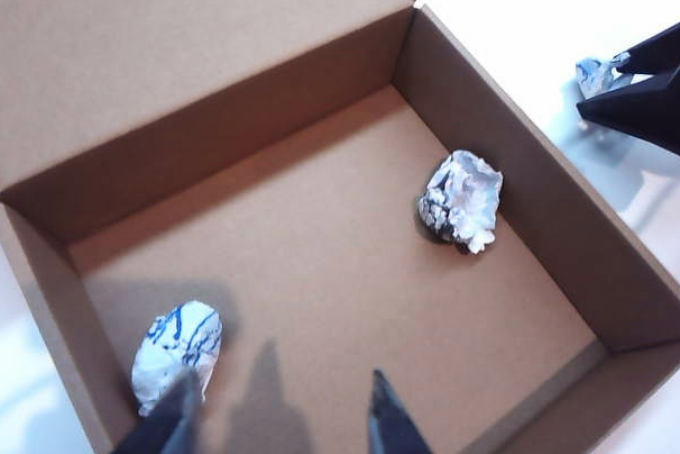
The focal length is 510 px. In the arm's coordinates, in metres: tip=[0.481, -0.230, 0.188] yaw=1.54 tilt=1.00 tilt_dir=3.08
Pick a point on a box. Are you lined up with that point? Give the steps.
Box: pixel (219, 106)
Spot straight below the gripper: (291, 430)
Error right in the image ≈ -0.038 m
Error up in the image ≈ 0.124 m
Image right, in the arm's axes = (cos(yaw), sin(yaw)) = (cos(1.54), sin(1.54)) = (0.031, 1.000)
Image up, in the arm's axes = (-sin(yaw), cos(yaw)) = (-1.000, 0.031)
Move = error right · image right + error up · image up = -0.038 · (0.031, 1.000) + 0.124 · (-1.000, 0.031) = (-0.125, -0.034) m
Goal = tip + move = (0.481, -0.230) + (-0.125, -0.034) = (0.356, -0.264) m
Distance to move = √((-0.125)² + (-0.034)²) = 0.130 m
Lined up (within 0.02 m)? 0.130 ≥ 0.02, so no
